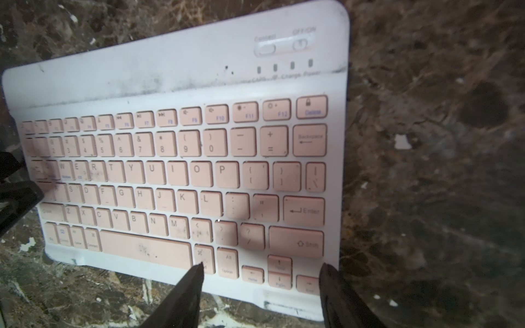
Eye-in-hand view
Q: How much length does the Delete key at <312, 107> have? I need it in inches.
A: 0.5 inches, roughly.
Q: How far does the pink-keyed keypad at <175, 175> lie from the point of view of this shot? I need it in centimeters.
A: It's roughly 11.4 centimeters from the lens.
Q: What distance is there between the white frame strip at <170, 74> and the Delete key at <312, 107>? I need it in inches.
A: That's roughly 3.2 inches.
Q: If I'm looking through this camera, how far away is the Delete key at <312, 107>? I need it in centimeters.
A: About 8.7 centimeters.
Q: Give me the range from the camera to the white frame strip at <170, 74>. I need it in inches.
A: About 4.2 inches.
